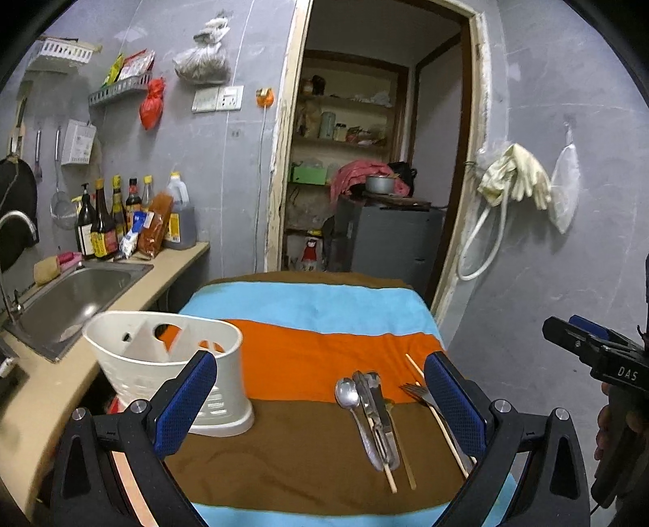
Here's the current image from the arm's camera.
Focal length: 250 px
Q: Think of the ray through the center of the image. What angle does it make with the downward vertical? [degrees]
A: 68
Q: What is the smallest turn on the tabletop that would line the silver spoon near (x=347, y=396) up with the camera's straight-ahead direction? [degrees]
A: 25
